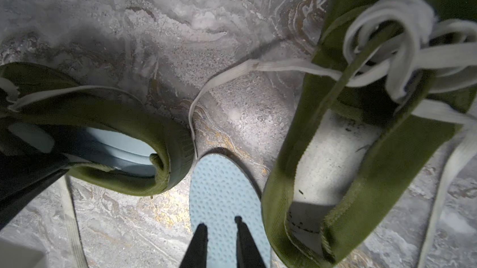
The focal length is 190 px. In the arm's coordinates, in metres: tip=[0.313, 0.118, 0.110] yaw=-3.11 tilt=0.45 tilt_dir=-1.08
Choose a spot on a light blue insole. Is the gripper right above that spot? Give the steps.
Light blue insole: at (124, 148)
Spot straight below the gripper: (244, 175)
Error right in the picture ~ -0.119 m
Error up in the picture ~ 0.023 m
Picture right, in the arm's axes = (cos(yaw), sin(yaw)) = (cos(-3.11), sin(-3.11)) = (-1.000, -0.032)
Picture up, in the arm's axes = (-sin(yaw), cos(yaw)) = (0.032, -1.000)
Move = error right * picture right + error up * picture up = -0.119 * (-1.000, -0.032) + 0.023 * (0.032, -1.000) = (0.120, -0.019) m
Target = tip + move = (0.313, 0.118) + (0.120, -0.019) = (0.433, 0.099) m
Length of the move = sqrt(0.120**2 + (-0.019)**2) = 0.121 m
Lined up (within 0.02 m)? 0.121 >= 0.02, so no
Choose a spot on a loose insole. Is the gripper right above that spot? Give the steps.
Loose insole: at (221, 189)
Spot straight below the gripper: (244, 175)
Error right in the picture ~ -0.024 m
Error up in the picture ~ -0.017 m
Picture right, in the arm's axes = (cos(yaw), sin(yaw)) = (cos(-3.11), sin(-3.11)) = (-1.000, -0.032)
Picture up, in the arm's axes = (-sin(yaw), cos(yaw)) = (0.032, -1.000)
Move = error right * picture right + error up * picture up = -0.024 * (-1.000, -0.032) + (-0.017) * (0.032, -1.000) = (0.023, 0.018) m
Target = tip + move = (0.313, 0.118) + (0.023, 0.018) = (0.336, 0.136) m
Length of the move = sqrt(0.023**2 + 0.018**2) = 0.029 m
Lined up (within 0.02 m)? 0.029 >= 0.02, so no
